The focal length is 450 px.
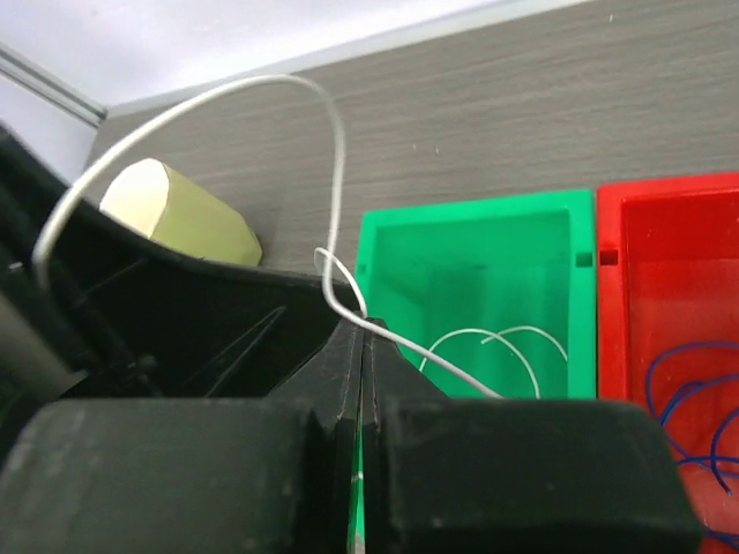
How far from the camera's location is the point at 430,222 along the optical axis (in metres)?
0.24

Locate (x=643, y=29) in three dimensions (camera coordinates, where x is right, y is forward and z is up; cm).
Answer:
(17.9, 29.4, 16.2)

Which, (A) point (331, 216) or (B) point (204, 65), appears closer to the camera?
(A) point (331, 216)

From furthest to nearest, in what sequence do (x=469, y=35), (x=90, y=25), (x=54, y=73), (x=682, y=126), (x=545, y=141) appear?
(x=54, y=73)
(x=90, y=25)
(x=469, y=35)
(x=545, y=141)
(x=682, y=126)

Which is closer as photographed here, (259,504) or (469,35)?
(259,504)

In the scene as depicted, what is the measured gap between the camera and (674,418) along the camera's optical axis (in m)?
0.22

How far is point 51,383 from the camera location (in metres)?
0.09

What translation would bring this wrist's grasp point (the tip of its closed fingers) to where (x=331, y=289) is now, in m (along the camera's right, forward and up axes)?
(-0.011, 0.009, 0.014)

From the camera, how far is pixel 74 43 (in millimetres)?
551

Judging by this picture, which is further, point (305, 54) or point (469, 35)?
point (305, 54)

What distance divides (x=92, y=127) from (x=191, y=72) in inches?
10.07

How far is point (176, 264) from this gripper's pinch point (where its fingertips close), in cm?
6.2

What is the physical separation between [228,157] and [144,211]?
180 millimetres

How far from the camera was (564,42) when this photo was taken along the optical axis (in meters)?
0.32

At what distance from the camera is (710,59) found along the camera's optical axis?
267 millimetres

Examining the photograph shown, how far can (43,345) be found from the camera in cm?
8.4

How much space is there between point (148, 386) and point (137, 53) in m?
0.58

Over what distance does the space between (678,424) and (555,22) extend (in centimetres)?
28.1

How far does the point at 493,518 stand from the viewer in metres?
0.03

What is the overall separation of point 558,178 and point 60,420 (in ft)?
1.00

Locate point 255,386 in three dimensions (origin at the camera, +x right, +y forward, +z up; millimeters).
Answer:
(-35, 137, -33)

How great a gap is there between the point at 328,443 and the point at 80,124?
0.82 meters

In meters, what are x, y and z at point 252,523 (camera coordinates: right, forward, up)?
(-0.008, 0.030, -0.016)

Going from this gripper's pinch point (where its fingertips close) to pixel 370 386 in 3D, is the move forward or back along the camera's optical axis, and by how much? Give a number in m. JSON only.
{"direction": "back", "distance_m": 0.061}

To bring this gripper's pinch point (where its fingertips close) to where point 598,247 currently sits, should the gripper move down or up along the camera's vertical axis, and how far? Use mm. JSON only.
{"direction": "up", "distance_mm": 30}

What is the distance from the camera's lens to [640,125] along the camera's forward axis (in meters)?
0.28

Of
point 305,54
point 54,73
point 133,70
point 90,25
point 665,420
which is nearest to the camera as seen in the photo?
point 665,420
